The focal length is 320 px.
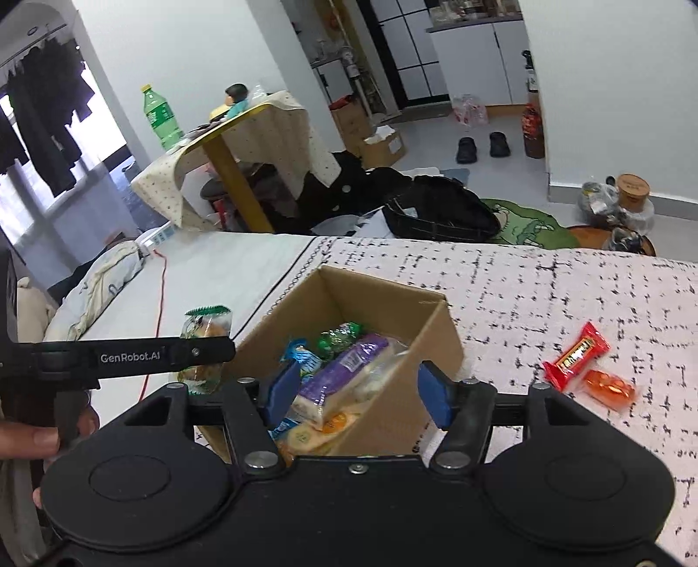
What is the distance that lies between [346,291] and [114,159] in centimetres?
297.8

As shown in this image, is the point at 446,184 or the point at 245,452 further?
the point at 446,184

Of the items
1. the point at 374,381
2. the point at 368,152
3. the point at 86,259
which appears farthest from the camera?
the point at 86,259

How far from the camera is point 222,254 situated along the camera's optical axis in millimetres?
710

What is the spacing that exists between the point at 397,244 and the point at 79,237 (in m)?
2.938

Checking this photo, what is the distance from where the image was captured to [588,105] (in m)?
0.802

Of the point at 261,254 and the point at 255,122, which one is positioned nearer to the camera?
the point at 261,254

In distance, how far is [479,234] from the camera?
3.395ft

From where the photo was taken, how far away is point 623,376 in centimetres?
21.5

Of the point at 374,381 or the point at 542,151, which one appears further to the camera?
the point at 542,151

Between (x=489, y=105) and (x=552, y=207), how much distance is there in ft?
4.573

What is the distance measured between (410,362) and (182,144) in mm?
824

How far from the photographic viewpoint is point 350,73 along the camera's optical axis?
2521 millimetres

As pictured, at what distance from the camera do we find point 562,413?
0.071 metres

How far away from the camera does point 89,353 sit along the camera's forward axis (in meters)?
0.114

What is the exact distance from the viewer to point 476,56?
178.3 cm

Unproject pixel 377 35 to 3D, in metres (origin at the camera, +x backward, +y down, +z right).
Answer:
(-2.402, -2.393, 0.188)

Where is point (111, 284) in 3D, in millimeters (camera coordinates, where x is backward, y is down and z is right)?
(-831, -11, -797)

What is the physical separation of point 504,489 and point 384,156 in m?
1.981

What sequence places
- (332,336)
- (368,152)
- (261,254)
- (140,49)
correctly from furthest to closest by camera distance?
(368,152) → (140,49) → (261,254) → (332,336)

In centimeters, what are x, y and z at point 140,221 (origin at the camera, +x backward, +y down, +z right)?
(-243.6, -59.9, -196.8)

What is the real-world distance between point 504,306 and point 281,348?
24.9 centimetres

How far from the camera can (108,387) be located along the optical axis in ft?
1.610
